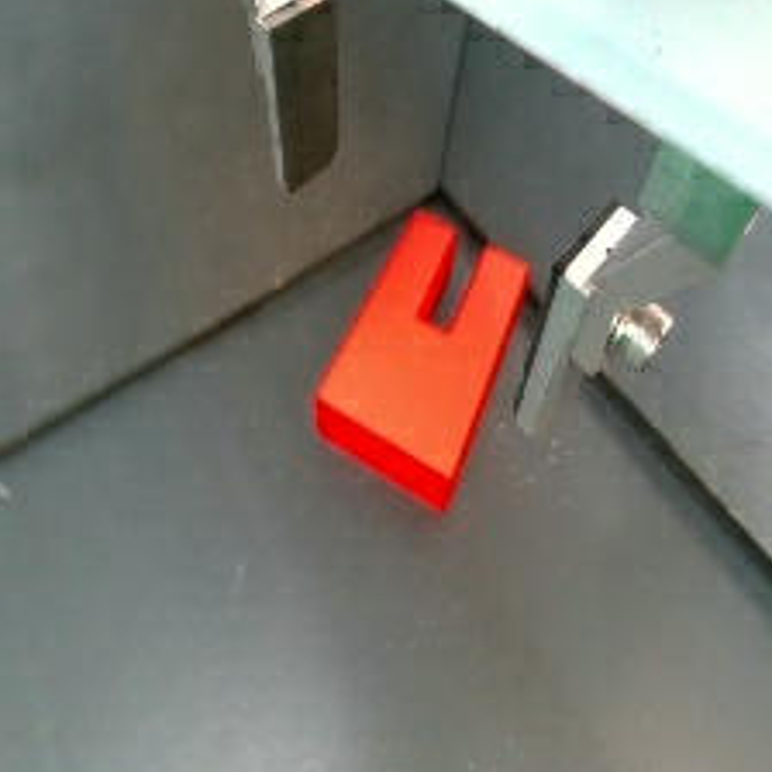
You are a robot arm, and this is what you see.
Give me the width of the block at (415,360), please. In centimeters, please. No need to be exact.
Around 6 cm

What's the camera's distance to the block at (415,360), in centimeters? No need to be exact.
Around 24 cm

